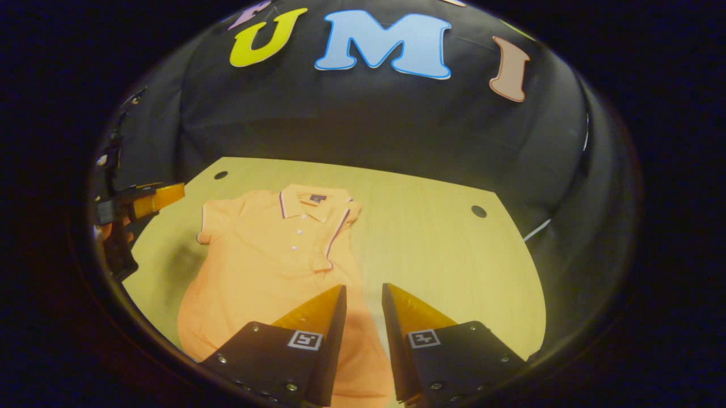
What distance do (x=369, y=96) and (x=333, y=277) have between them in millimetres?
490

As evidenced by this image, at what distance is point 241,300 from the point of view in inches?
8.21

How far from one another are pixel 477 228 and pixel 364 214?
0.304 m

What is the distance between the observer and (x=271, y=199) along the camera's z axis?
1.405 feet

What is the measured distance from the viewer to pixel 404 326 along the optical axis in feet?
0.264

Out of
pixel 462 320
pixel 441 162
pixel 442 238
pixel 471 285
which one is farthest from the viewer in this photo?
pixel 441 162

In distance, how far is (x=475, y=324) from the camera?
0.204 ft

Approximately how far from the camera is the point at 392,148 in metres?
0.538

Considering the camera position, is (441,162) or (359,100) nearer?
(359,100)

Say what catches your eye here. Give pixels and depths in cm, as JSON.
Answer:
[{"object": "tabletop", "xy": [443, 249], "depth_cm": 35.5}]

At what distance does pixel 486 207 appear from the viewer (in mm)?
487

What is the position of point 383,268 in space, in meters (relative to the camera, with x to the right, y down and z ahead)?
(0.035, 0.124, 0.315)

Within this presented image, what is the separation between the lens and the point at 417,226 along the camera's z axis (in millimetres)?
407

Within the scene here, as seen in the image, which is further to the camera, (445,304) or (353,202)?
(353,202)

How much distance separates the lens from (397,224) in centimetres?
40.9

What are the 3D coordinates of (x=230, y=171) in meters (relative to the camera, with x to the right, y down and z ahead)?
(-0.506, -0.157, 0.540)

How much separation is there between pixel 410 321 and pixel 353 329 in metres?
0.182

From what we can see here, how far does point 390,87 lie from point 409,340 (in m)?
0.527
